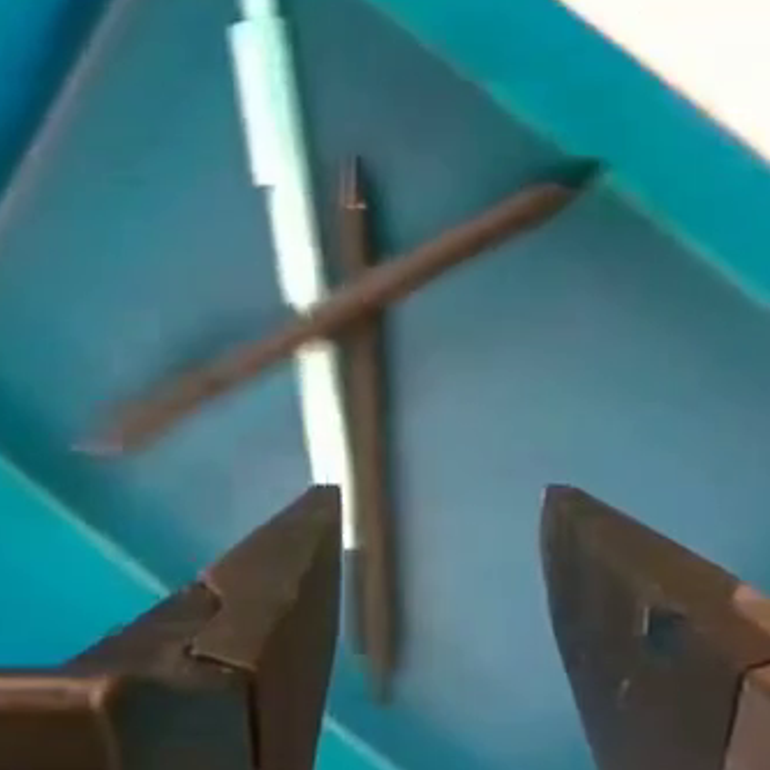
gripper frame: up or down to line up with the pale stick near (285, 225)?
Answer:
Up
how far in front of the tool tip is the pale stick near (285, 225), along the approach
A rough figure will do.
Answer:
10 cm
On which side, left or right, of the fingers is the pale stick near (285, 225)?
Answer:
Left
